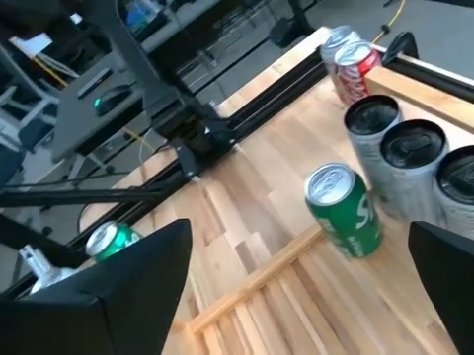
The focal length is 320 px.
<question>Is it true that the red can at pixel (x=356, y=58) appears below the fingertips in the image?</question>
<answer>no</answer>
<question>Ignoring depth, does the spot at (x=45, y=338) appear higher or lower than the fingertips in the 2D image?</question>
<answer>lower</answer>
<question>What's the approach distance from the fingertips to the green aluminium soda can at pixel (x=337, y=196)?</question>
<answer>19.3 centimeters</answer>
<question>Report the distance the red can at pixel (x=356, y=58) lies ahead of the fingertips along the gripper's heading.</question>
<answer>38.1 centimeters</answer>
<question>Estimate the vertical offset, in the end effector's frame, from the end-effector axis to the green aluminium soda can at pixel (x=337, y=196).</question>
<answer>down 7.4 centimeters</answer>
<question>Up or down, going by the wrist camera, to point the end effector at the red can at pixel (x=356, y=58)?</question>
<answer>up</answer>
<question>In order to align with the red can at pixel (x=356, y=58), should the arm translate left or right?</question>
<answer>right</answer>
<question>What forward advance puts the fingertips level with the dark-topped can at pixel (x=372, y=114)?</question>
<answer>22.1 centimeters</answer>
